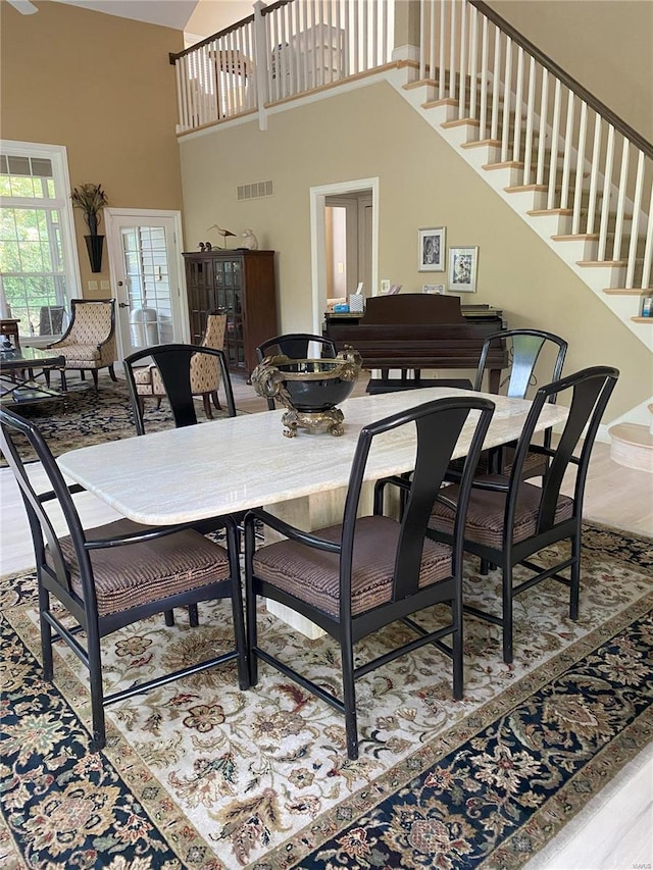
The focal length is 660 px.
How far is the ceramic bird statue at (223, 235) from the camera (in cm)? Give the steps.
Opposite edges: (208, 227), (227, 246)
Real span ≈ 33.1 cm
Span in pixels = √((227 - 208)² + (246 - 227)²) = 27 px
Depth = focal length · real span / span in pixels = 660 · 33.1 / 27 = 809.1 cm
